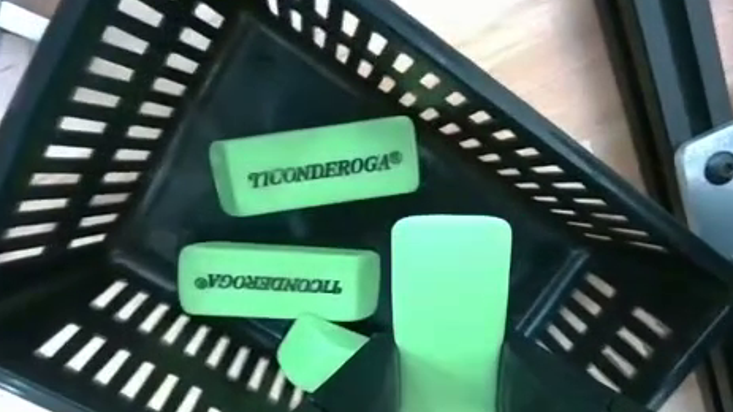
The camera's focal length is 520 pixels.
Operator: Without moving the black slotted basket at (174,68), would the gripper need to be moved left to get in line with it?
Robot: yes
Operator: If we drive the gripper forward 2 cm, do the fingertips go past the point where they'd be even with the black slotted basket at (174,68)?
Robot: no
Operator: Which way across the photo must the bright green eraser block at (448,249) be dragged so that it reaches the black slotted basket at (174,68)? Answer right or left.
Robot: left
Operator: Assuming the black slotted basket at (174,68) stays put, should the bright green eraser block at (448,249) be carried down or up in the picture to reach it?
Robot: up
